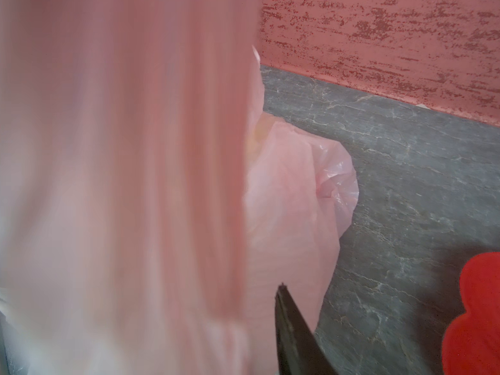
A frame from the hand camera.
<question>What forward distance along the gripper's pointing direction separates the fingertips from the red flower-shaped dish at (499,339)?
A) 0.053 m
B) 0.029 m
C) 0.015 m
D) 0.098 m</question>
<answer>A) 0.053 m</answer>
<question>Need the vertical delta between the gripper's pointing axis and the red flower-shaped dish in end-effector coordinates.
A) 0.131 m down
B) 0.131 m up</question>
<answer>A) 0.131 m down</answer>
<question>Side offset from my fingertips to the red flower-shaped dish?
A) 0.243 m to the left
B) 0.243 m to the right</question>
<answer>B) 0.243 m to the right</answer>
